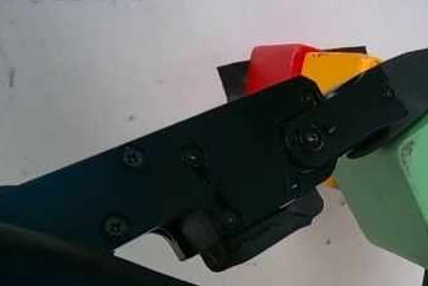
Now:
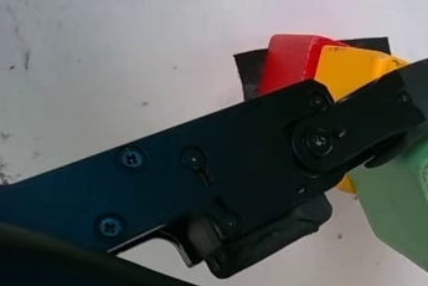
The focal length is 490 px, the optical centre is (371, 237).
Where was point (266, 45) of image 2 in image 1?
[248, 57]
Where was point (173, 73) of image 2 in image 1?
[158, 87]
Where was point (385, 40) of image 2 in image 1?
[363, 49]
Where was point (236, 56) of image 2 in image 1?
[219, 69]
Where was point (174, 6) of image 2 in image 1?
[157, 21]
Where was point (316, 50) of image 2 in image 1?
[300, 57]
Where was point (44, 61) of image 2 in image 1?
[29, 79]
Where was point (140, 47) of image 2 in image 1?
[125, 62]
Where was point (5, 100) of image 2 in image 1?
out of view
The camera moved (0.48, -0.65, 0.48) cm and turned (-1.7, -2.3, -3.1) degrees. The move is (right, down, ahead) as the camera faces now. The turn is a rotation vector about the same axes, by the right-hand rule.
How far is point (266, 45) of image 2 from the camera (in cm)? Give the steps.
In image 1: (248, 57)
Lens distortion: small
Without the rotation = (248, 57) rotated by (1.7, 2.3, 3.1) degrees = (278, 36)
Shift in x = 278 - 266 = 12 px
Pixels from centre = 278 - 371 = -93 px
Depth = (focal length * move right - pixels from centre * move ahead) / shift = (490 * 0.48 - (-93) * 0.48) / 12 = (235.2 - (-44.64)) / 12 = 279.84 / 12 = 23.3 cm
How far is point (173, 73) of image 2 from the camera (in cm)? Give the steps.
In image 1: (158, 87)
Lens distortion: small
Without the rotation = (158, 87) rotated by (1.7, 2.3, 3.1) degrees = (188, 63)
Shift in x = 188 - 173 = 15 px
Pixels from centre = 188 - 371 = -183 px
Depth = (focal length * move right - pixels from centre * move ahead) / shift = (490 * 0.48 - (-183) * 0.48) / 15 = (235.2 - (-87.84)) / 15 = 323.04 / 15 = 21.5 cm
